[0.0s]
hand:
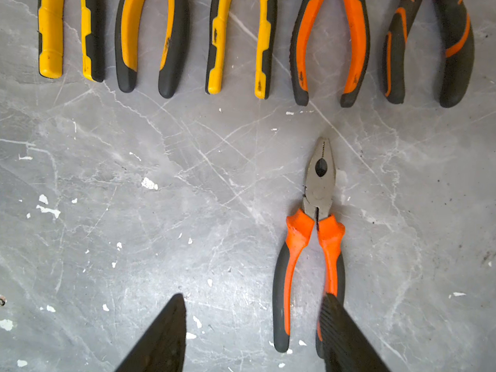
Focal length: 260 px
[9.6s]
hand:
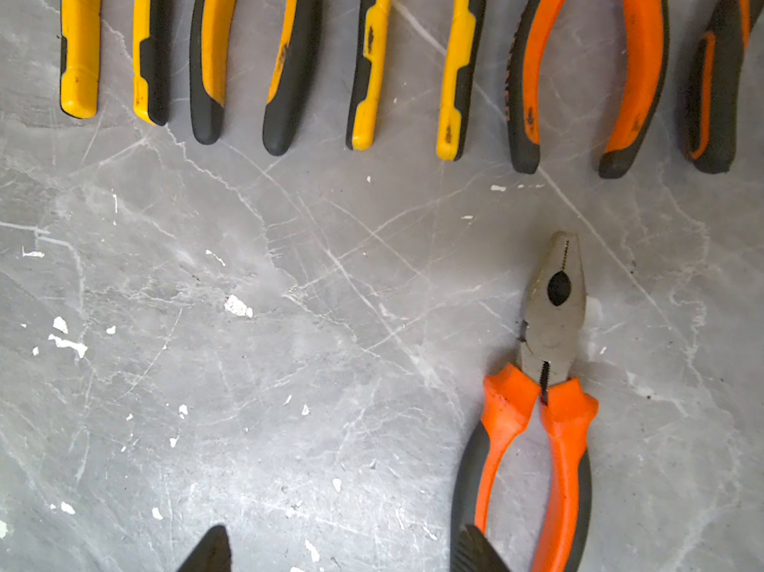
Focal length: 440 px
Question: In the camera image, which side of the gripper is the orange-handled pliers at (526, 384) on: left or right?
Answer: right

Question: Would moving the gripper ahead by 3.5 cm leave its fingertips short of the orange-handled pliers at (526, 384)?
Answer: yep

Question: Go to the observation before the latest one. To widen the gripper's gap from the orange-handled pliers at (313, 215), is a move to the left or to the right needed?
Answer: left

